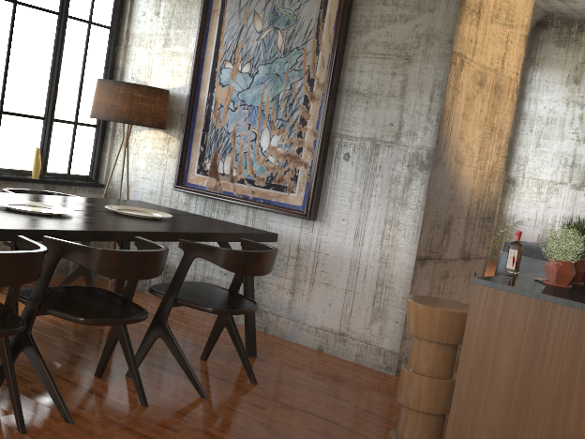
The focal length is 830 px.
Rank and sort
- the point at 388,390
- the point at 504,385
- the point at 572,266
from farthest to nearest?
the point at 388,390 > the point at 572,266 > the point at 504,385

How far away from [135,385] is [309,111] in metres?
3.13

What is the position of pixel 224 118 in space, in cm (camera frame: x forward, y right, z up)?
(783, -64, 95)

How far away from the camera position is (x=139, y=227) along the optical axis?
18.3ft

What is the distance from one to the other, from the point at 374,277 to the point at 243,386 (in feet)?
5.52

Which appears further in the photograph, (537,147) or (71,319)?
(537,147)

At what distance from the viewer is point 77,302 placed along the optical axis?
4.89 meters

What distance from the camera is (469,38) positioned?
6.80 meters

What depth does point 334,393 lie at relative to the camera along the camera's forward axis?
6.02 m

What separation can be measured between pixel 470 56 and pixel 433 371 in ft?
10.5

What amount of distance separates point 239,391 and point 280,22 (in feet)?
11.4

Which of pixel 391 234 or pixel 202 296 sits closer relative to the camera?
pixel 202 296

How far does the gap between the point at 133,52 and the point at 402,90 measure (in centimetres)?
322

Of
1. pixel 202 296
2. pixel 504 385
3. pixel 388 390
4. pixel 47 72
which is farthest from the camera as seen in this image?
pixel 47 72

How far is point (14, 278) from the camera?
157 inches

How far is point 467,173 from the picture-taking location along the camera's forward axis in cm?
724

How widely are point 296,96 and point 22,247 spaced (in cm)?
352

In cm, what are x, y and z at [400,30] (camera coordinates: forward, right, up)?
(686, 89, 155)

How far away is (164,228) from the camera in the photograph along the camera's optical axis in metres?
5.77

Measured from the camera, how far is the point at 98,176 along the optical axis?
8841 mm

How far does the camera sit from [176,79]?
326 inches

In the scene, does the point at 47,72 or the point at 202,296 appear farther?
the point at 47,72

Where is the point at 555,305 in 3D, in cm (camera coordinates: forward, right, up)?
(347, 108, -35)
